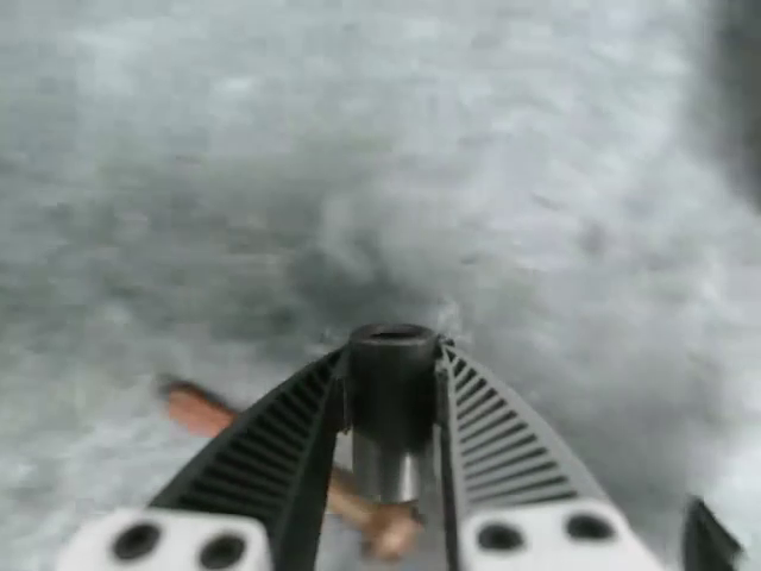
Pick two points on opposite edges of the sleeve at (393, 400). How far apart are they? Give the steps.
Real size ≈ 3.8 cm
Edges: (393, 325), (393, 502)
Apparent size = 502 - 325 = 177 px
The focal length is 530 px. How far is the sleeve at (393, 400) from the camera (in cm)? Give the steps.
Depth = focal length · real size / apparent size = 530 · 3.8 / 177 = 11.4 cm
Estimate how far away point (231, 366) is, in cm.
13.9
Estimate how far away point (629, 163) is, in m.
0.14
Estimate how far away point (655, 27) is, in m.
0.14
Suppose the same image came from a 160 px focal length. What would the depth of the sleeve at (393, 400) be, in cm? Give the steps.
Depth = focal length · real size / apparent size = 160 · 3.8 / 177 = 3.4 cm
